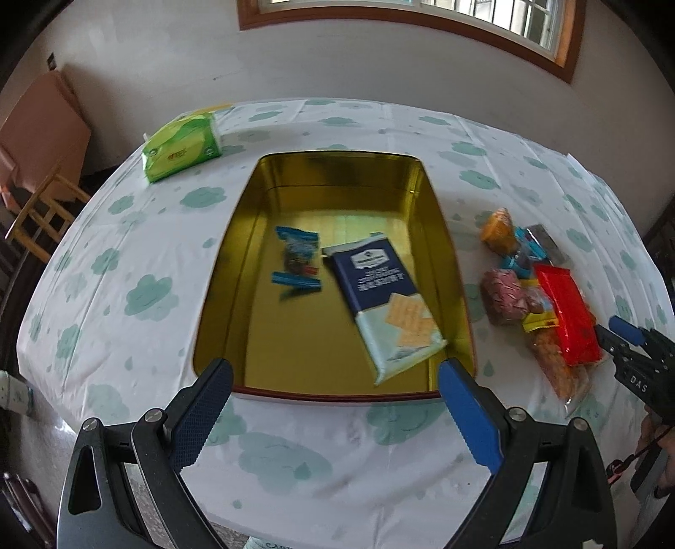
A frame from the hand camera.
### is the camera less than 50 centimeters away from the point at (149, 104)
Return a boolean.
false

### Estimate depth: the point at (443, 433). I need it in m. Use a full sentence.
The point at (443, 433) appears at a camera distance of 0.158 meters.

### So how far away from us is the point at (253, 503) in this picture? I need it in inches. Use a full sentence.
The distance from the camera to the point at (253, 503) is 5.2 inches.

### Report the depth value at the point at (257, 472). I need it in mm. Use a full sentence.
The estimated depth of the point at (257, 472) from the camera is 145 millimeters.

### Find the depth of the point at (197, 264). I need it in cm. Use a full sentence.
The point at (197, 264) is at a depth of 23.9 centimeters.

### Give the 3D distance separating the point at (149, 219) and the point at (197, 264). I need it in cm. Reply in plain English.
Straight-line distance, the point at (149, 219) to the point at (197, 264): 13.9 centimeters.

